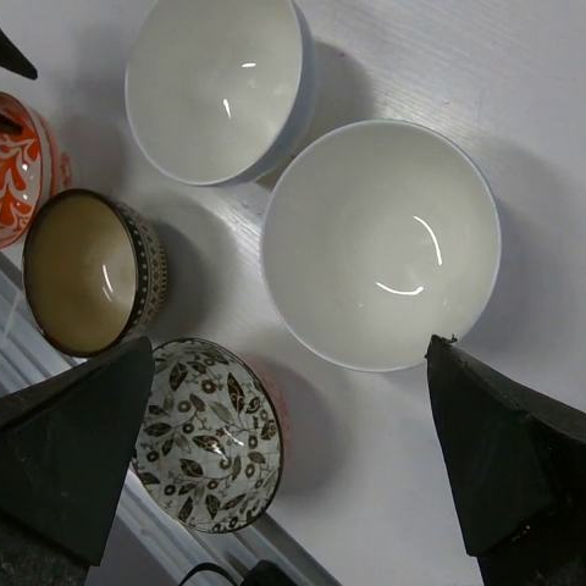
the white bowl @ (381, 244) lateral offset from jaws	right by 0.047 m
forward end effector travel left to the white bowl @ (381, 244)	0.114 m
